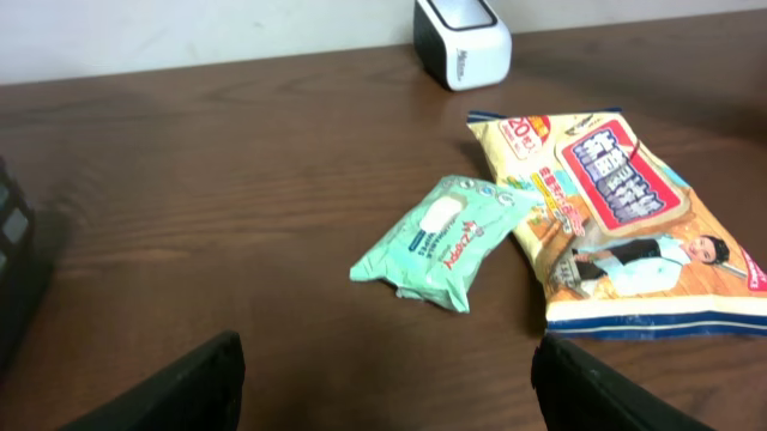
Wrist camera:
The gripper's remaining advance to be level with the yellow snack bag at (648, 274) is 103 mm.
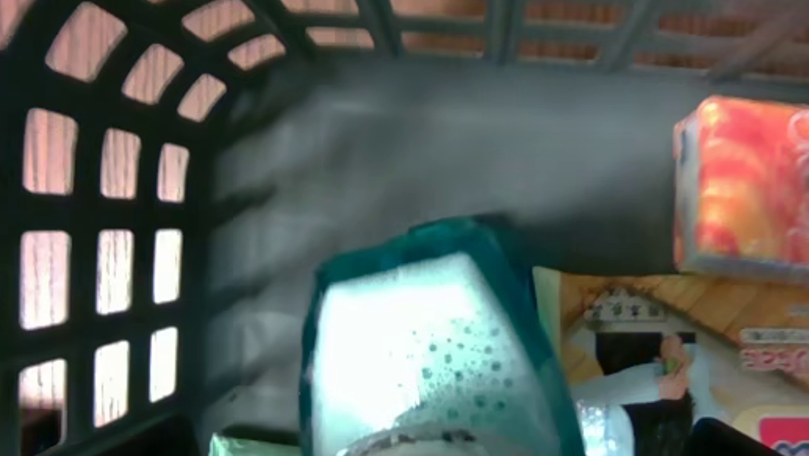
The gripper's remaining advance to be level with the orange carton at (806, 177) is 77 mm.
